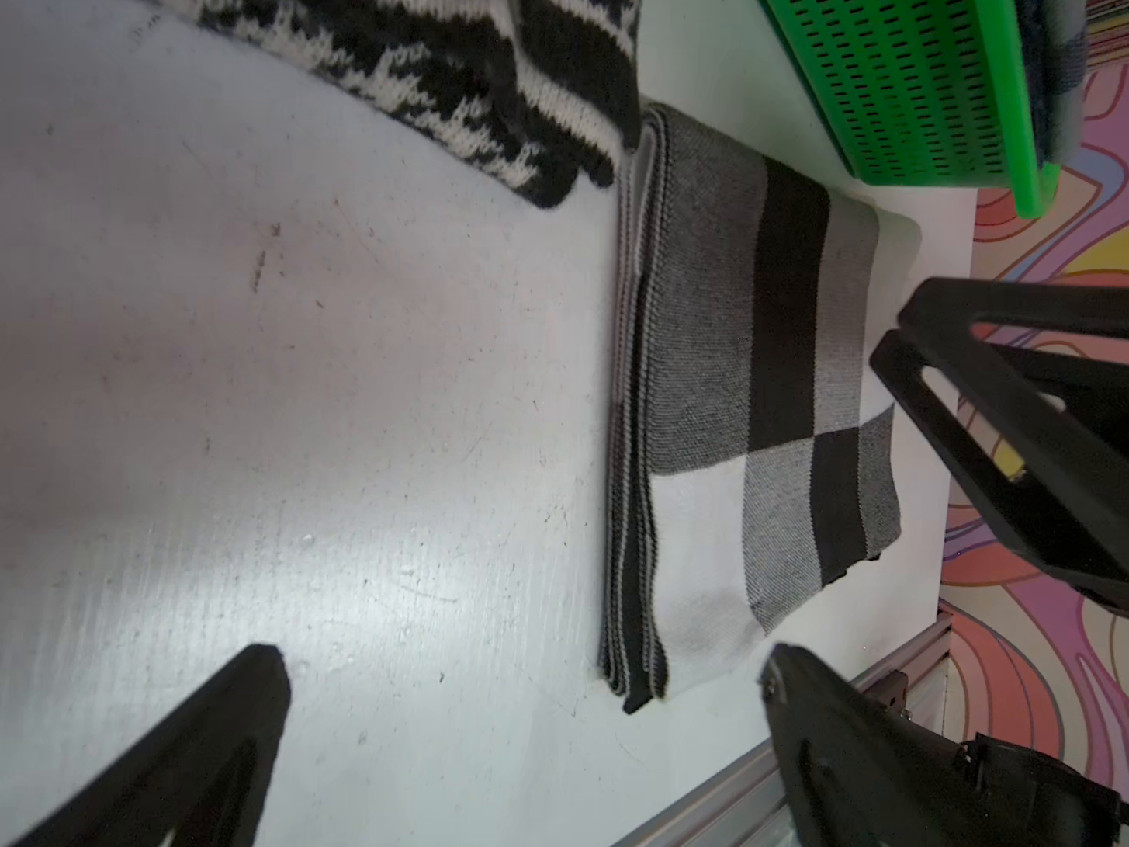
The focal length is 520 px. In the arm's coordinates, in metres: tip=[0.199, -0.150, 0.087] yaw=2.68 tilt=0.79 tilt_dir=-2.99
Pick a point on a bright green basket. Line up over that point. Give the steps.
Bright green basket: at (889, 3)
Spot straight below the gripper: (355, 554)
Gap right in the image ~ 0.227 m
Gap up in the image ~ 0.206 m
Image right, in the arm's axes = (cos(yaw), sin(yaw)) = (cos(2.68), sin(2.68)) = (-0.895, 0.445)
Image up, in the arm's axes = (-sin(yaw), cos(yaw)) = (-0.445, -0.895)
Move = gap right * image right + gap up * image up = 0.227 * (-0.895, 0.445) + 0.206 * (-0.445, -0.895) = (-0.295, -0.083) m
New position = tip + move = (0.199, -0.150) + (-0.295, -0.083) = (-0.096, -0.233) m
Distance to move = sqrt((-0.295)**2 + (-0.083)**2) = 0.306 m
Lined up to begin with (within 0.02 m)? 0.306 >= 0.02, so no
